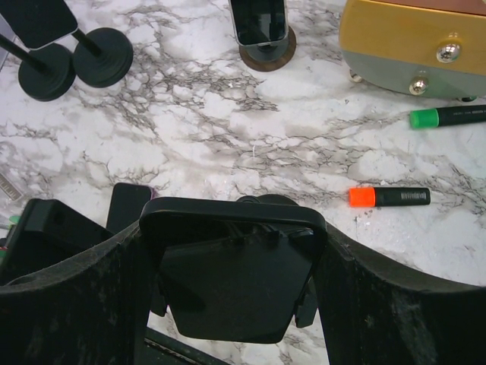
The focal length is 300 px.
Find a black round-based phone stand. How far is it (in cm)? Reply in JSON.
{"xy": [103, 53], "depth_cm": 52.0}
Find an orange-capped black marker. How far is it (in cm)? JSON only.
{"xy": [361, 197], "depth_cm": 41.0}
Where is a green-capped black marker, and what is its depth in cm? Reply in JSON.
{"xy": [452, 115], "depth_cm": 40.9}
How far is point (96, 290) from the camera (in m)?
0.083
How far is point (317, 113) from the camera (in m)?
0.457
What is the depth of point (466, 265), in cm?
38.9
